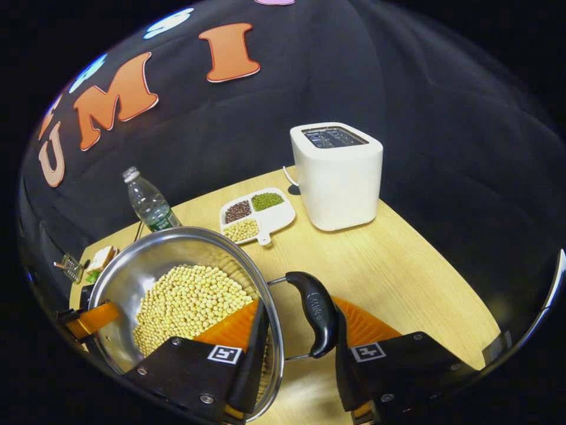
point (x=219, y=180) z distance from camera: 23.4 inches
3D distance between point (x=314, y=129) and the black side handle located at (x=315, y=313): 14.1 inches
range to the black side handle located at (x=315, y=313): 3.9 inches
